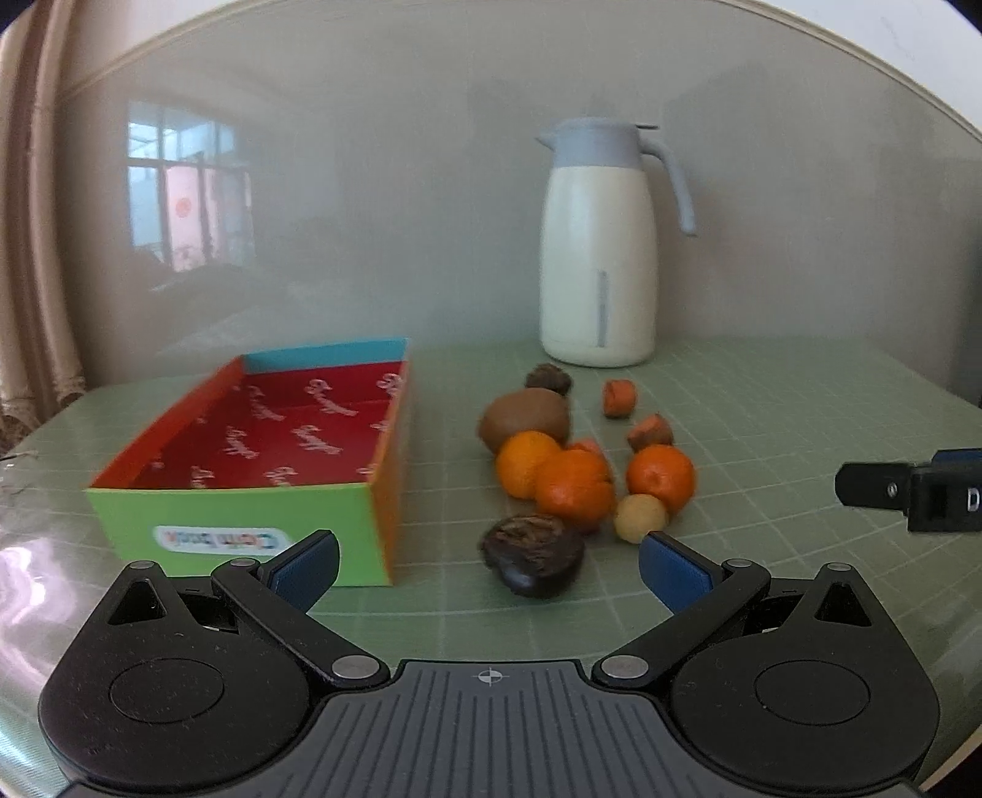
Q1. Someone sees this photo reflected in a mirror. Which half, right or left, should they look at to find the part of the box near (288, 444)?
A1. Right.

Q2. To bring the box near (288, 444) to the middle of the view, should the viewport pan right or left?
A2. Left.

